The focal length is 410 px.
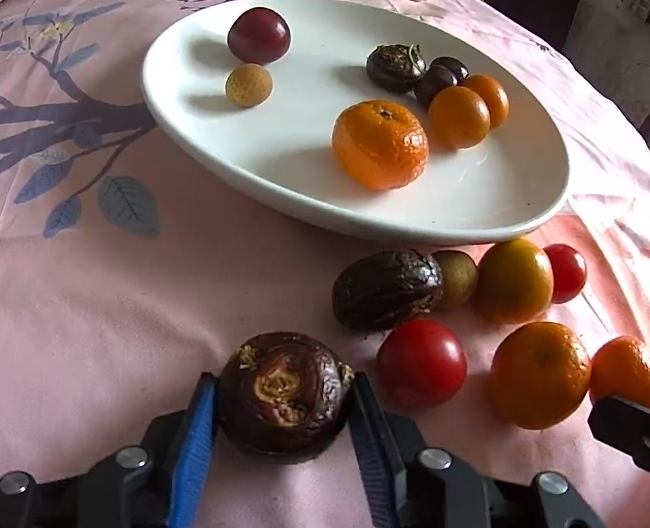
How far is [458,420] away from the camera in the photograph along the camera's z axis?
138mm

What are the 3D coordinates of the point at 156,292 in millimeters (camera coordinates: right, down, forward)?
(-64, 11, 145)

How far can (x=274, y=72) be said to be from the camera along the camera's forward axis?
240 millimetres

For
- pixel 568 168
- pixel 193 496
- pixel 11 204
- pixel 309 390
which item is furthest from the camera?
pixel 568 168

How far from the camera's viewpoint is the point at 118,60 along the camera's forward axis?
0.776 ft

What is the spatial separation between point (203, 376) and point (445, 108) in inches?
7.23

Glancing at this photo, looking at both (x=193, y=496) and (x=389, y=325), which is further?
(x=389, y=325)

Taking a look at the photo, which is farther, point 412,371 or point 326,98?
point 326,98

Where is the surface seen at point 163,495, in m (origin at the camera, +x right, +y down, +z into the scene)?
(-0.031, 0.046, 0.066)

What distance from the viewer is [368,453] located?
0.304 feet

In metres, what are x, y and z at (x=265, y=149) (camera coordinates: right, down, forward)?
(-0.029, -0.057, 0.193)

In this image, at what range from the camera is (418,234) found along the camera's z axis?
0.459 feet

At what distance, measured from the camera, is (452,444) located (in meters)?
0.13

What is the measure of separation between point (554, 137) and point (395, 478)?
233 millimetres

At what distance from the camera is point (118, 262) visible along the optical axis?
0.489ft

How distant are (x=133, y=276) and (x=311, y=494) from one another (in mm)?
105

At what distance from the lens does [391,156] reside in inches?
6.57

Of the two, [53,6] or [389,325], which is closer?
[389,325]

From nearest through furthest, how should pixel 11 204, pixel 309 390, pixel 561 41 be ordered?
pixel 309 390, pixel 11 204, pixel 561 41

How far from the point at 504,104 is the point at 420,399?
19.7 cm

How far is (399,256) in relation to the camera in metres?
0.13

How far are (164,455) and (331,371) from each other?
0.05 m

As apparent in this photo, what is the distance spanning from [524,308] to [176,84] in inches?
8.01
